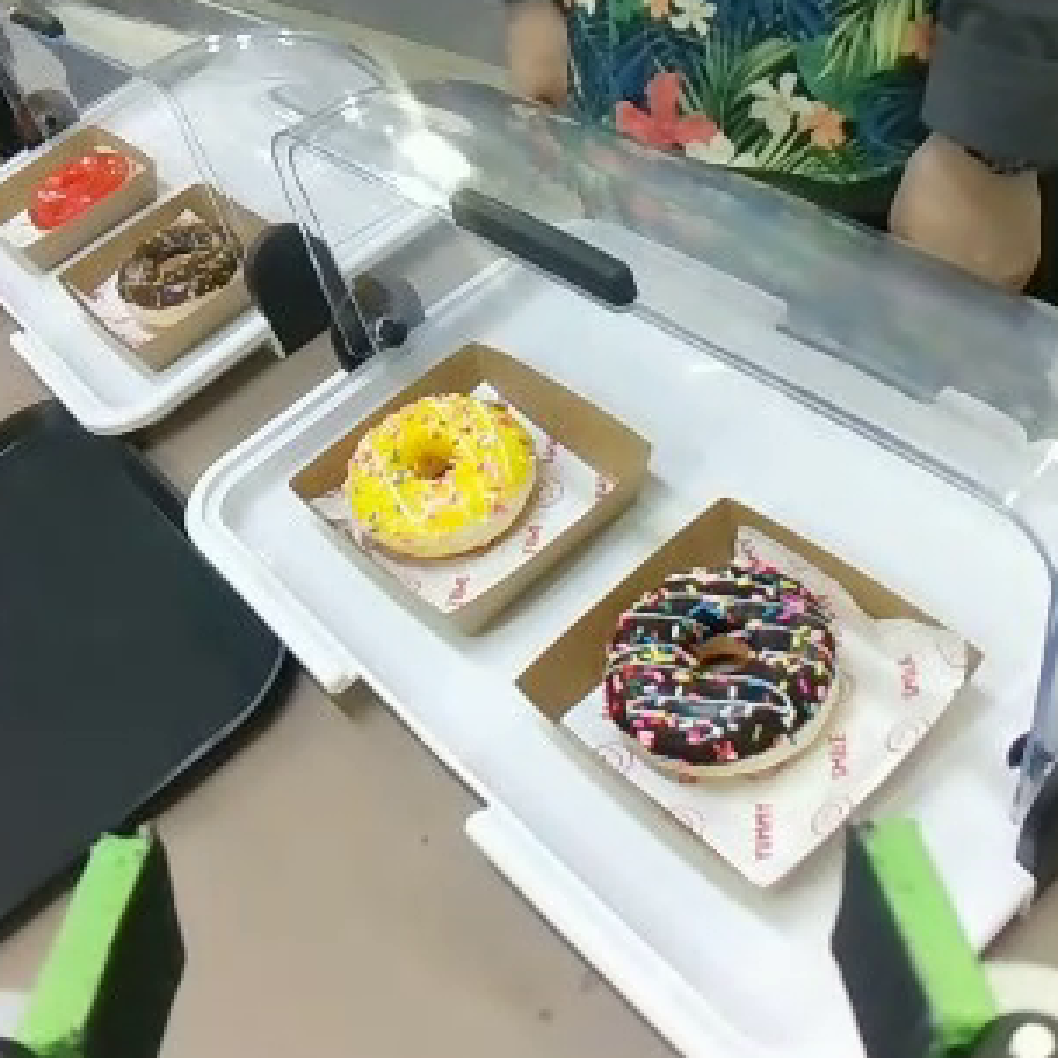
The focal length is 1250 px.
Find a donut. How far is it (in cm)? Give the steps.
Location: (722, 683)
Edges: (607, 669), (837, 669)
Size in pixels = 837 − 607 = 230 px
Physical size ≈ 9.0 cm
Distance from the camera = focal length × physical size / size in pixels = 1250 × 9.0 / 230 = 48.9 cm
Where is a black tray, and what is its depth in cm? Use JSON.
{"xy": [19, 659], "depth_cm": 65.3}
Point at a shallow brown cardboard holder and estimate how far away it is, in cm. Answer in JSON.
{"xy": [569, 415], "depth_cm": 61.9}
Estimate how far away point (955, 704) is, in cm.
46.6
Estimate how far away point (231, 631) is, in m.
0.618
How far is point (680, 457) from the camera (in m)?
0.606
